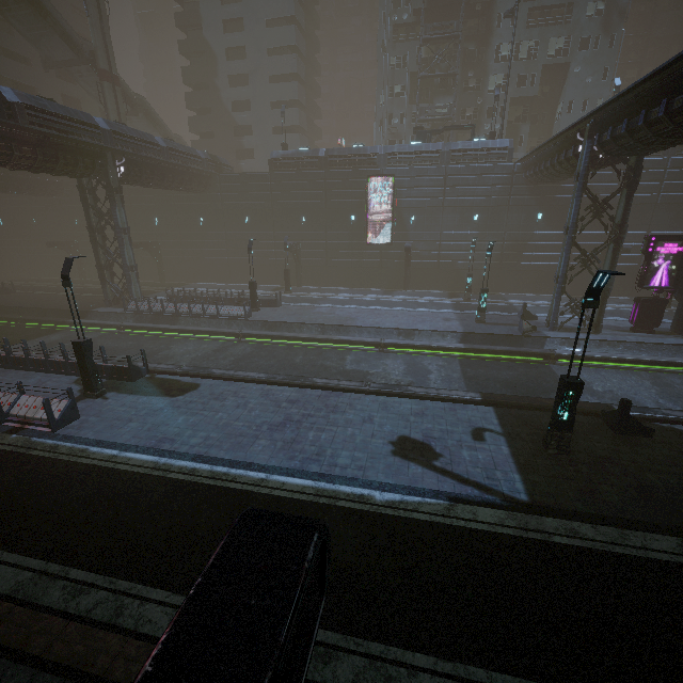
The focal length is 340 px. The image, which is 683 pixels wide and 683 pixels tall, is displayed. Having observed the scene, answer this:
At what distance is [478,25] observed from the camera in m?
39.6

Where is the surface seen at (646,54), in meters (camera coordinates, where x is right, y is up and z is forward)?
(48.40, 45.52, 54.25)

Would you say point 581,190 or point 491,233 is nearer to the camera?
point 581,190

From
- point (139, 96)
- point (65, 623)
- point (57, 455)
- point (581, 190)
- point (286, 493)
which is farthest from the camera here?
point (139, 96)

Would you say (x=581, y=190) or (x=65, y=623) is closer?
(x=65, y=623)

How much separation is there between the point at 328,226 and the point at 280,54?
1091 inches

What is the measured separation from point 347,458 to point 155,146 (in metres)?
31.7

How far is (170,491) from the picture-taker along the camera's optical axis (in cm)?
920

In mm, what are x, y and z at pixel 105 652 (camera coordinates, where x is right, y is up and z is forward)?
(-3964, -5217, 5727)

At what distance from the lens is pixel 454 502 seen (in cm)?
880

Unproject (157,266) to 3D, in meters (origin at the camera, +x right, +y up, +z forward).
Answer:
(-22.49, 9.19, 41.72)

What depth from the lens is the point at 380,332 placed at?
23.6 meters

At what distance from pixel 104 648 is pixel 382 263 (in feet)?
114

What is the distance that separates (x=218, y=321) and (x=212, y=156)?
73.9 feet

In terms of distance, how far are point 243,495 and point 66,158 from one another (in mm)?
26003

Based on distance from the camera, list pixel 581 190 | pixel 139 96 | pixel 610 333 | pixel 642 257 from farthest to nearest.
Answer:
1. pixel 139 96
2. pixel 642 257
3. pixel 610 333
4. pixel 581 190

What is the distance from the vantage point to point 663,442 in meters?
11.1

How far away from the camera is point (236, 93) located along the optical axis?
47344 millimetres

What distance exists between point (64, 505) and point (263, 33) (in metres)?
56.8

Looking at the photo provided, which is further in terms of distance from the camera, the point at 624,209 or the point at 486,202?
the point at 486,202

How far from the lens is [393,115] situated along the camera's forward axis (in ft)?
145

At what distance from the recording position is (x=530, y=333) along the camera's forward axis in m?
22.1

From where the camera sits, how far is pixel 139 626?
20.1 ft
